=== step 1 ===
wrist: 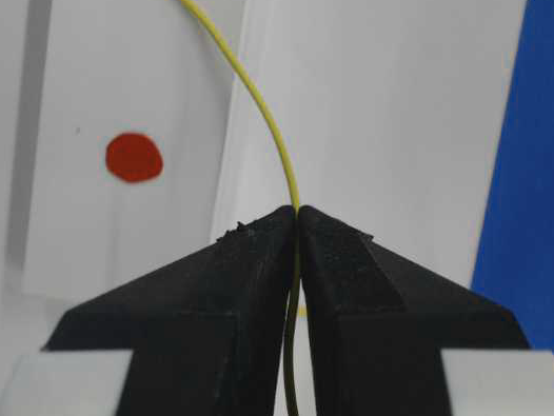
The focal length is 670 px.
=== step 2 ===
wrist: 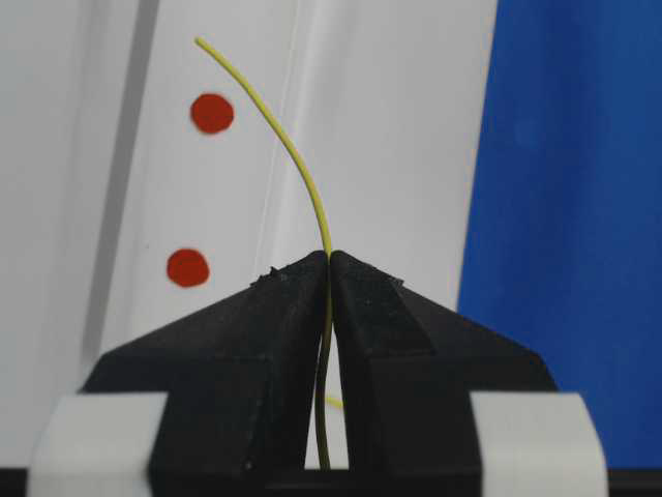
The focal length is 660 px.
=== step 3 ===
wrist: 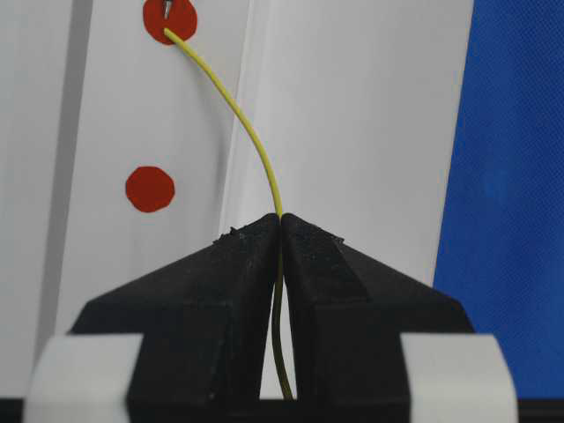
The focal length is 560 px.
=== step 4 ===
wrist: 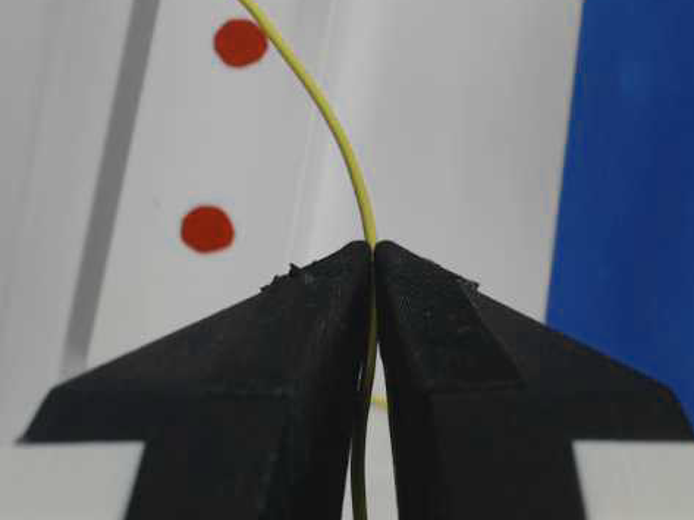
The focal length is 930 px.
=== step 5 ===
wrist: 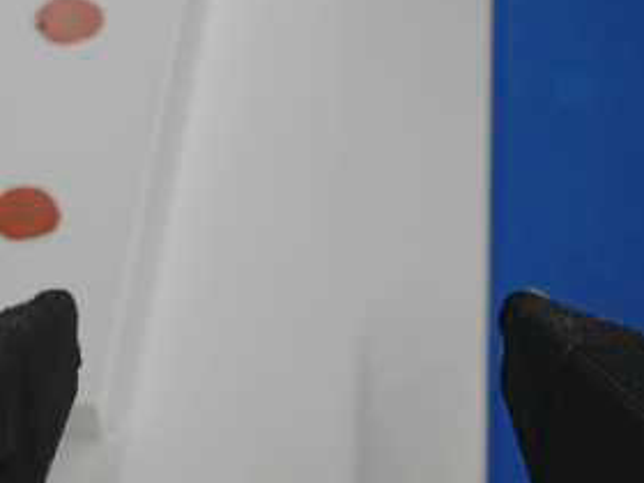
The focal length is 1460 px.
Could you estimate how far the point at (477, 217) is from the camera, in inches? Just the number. 15.6
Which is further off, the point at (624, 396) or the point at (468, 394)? point at (468, 394)
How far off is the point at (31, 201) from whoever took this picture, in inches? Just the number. 14.1
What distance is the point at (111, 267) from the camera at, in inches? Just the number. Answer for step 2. 10.9
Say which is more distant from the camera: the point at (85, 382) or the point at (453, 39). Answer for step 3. point at (453, 39)
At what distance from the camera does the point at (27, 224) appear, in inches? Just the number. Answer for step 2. 10.8
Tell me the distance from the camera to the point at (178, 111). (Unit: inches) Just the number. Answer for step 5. 16.0
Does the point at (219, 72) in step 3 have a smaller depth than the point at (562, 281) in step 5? Yes
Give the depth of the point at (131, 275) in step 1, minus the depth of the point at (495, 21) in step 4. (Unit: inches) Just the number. -4.7
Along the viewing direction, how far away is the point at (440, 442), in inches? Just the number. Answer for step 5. 14.0
